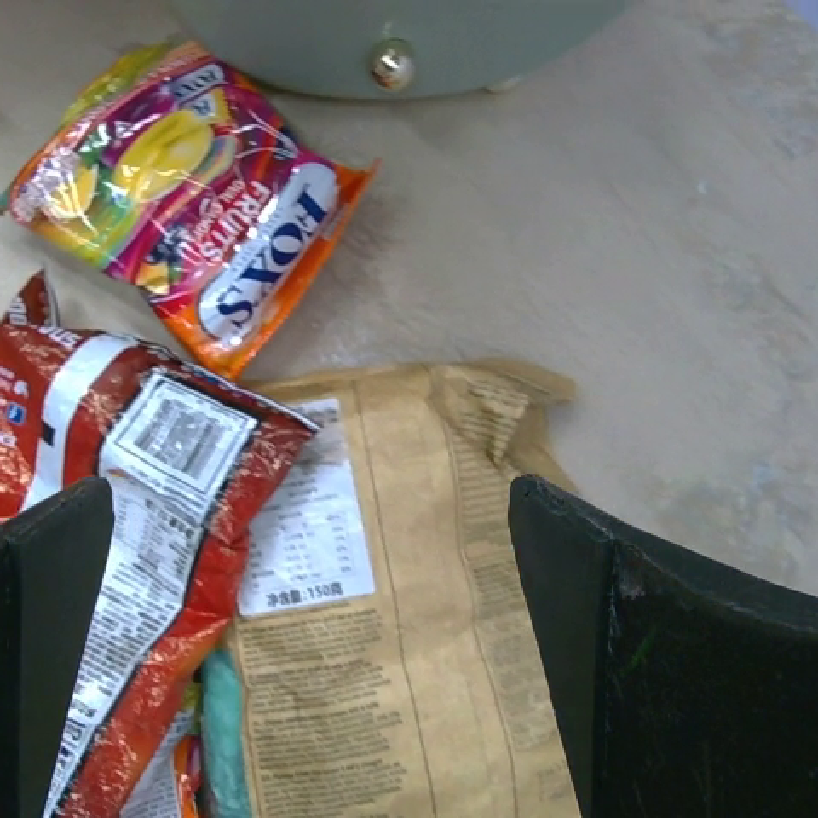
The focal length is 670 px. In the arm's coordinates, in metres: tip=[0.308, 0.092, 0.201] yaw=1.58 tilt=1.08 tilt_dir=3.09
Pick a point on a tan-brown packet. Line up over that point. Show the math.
Tan-brown packet: at (423, 646)
Spot straight below the gripper: (277, 514)
Offset right in the image ≈ 0.062 m
Offset up in the image ≈ -0.057 m
Image right, in the arm's axes = (cos(yaw), sin(yaw)) = (cos(1.58), sin(1.58)) = (-0.009, 1.000)
Image up, in the arm's axes = (-sin(yaw), cos(yaw)) = (-1.000, -0.009)
Move = offset right · image right + offset up · image up = 0.062 · (-0.009, 1.000) + (-0.057) · (-1.000, -0.009) = (0.056, 0.063) m
Target = tip + move = (0.308, 0.092) + (0.056, 0.063) = (0.364, 0.155) m
Distance to move = √(0.056² + 0.063²) = 0.084 m
Lined up before moving (within 0.02 m)? 0.084 ≥ 0.02, so no
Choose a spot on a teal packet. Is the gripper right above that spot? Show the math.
Teal packet: at (220, 733)
Spot straight below the gripper: (277, 514)
Offset right in the image ≈ -0.023 m
Offset up in the image ≈ -0.093 m
Image right, in the arm's axes = (cos(yaw), sin(yaw)) = (cos(1.58), sin(1.58)) = (-0.009, 1.000)
Image up, in the arm's axes = (-sin(yaw), cos(yaw)) = (-1.000, -0.009)
Move = offset right · image right + offset up · image up = -0.023 · (-0.009, 1.000) + (-0.093) · (-1.000, -0.009) = (0.093, -0.022) m
Target = tip + move = (0.308, 0.092) + (0.093, -0.022) = (0.401, 0.070) m
Distance to move = √(0.093² + (-0.022)²) = 0.096 m
Lined up (within 0.02 m)? 0.096 ≥ 0.02, so no
